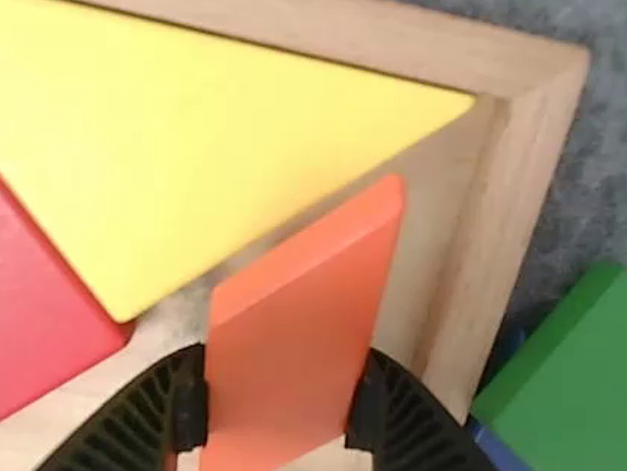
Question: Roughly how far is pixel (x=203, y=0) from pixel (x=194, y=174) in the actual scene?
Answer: 27 mm.

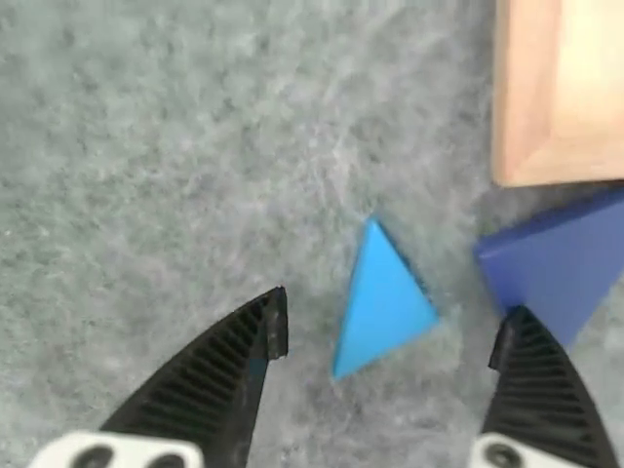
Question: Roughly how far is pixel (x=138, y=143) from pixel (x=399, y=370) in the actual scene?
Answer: 102 mm.

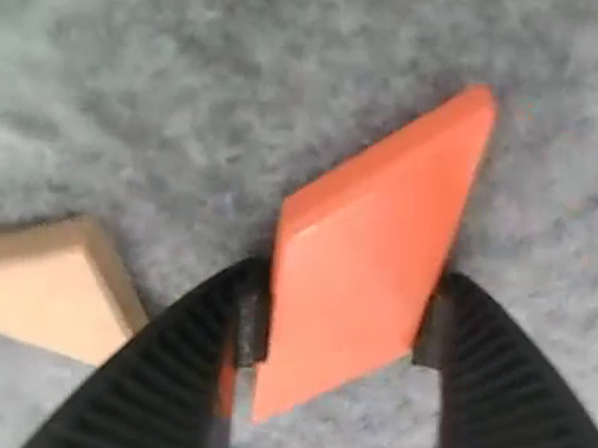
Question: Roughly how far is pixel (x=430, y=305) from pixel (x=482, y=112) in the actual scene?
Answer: 37 mm.

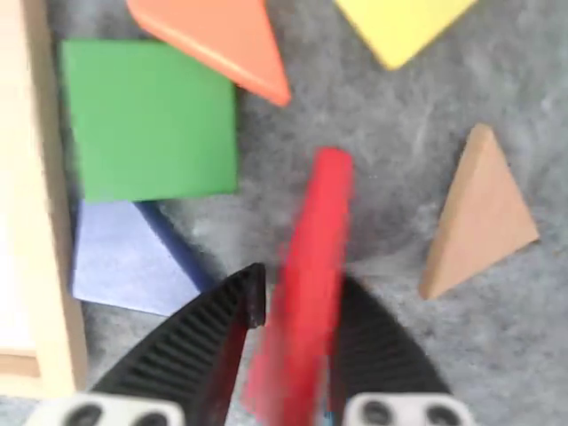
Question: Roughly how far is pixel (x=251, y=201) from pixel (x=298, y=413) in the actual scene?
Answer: 54 mm.

